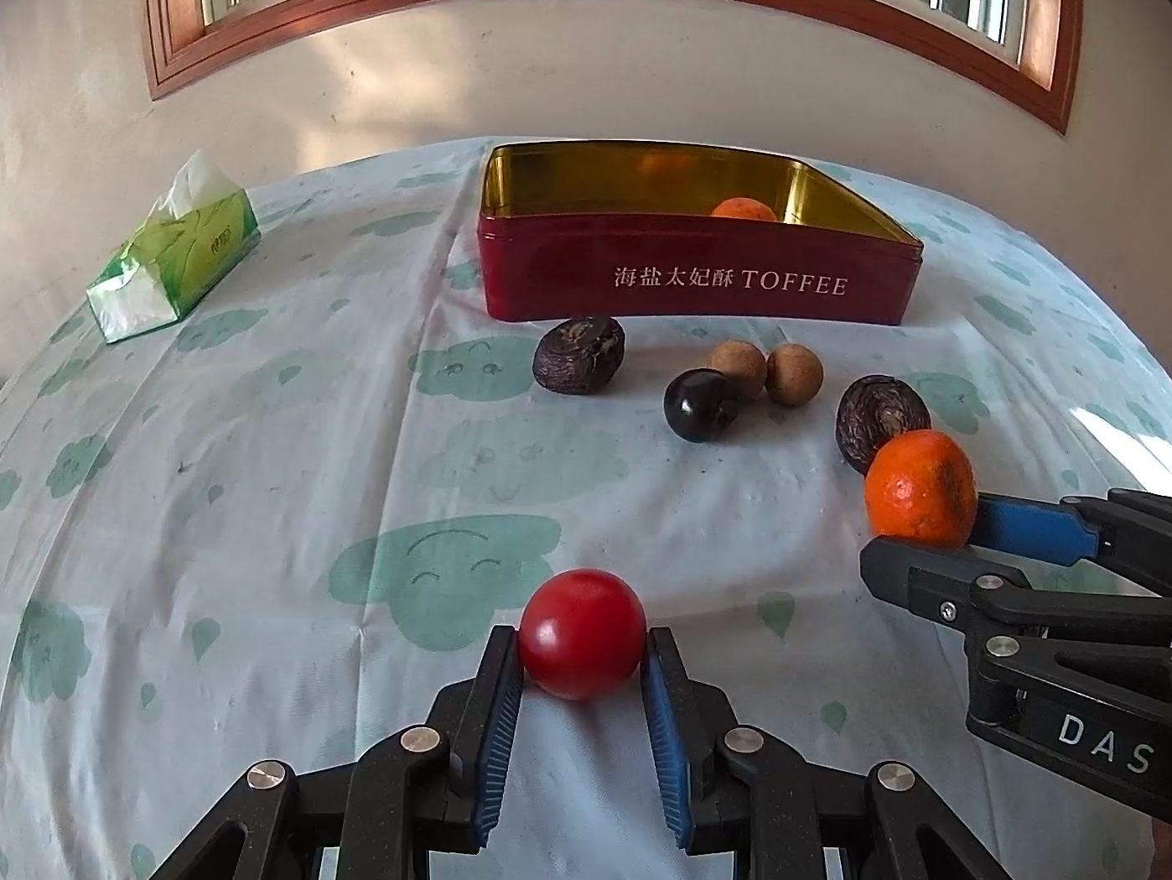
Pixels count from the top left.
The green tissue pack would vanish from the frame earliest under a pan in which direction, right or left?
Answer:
right
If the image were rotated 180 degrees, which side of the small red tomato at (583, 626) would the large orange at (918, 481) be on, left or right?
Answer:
left
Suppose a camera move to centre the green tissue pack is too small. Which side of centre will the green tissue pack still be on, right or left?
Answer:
left
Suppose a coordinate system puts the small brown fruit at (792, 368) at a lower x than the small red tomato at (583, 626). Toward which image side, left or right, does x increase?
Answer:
left
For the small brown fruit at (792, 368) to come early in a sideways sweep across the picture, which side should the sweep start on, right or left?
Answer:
right
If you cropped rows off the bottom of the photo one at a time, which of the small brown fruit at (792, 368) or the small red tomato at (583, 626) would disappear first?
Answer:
the small red tomato
